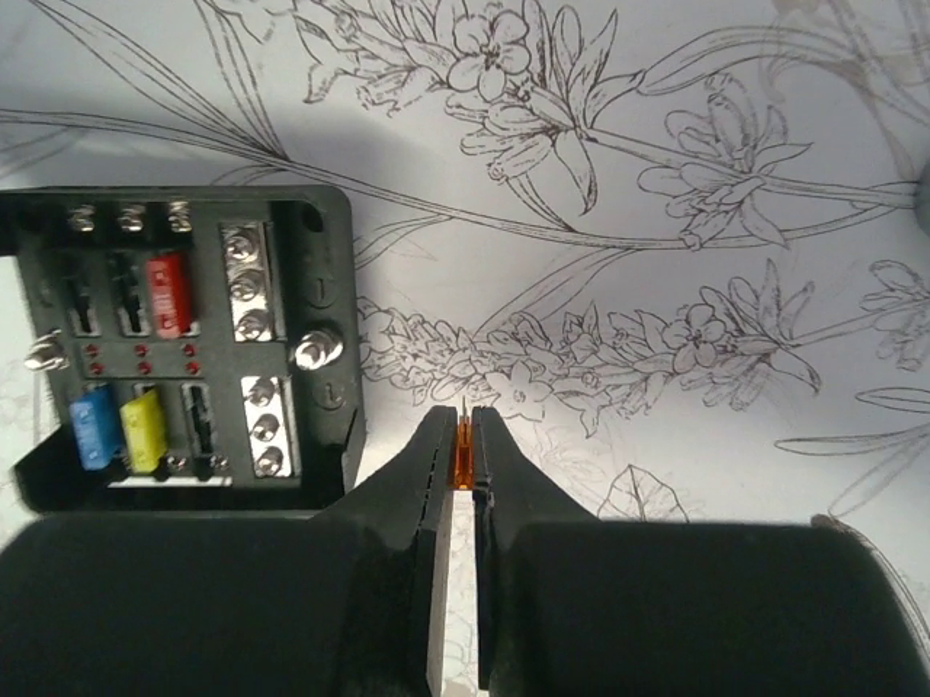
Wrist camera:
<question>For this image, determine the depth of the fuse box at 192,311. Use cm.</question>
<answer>14.2 centimeters</answer>
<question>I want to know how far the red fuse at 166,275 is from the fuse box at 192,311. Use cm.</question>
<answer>1.3 centimeters</answer>
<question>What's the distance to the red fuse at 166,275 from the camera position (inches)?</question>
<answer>5.2 inches</answer>
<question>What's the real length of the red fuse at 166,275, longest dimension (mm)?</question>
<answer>19 millimeters</answer>
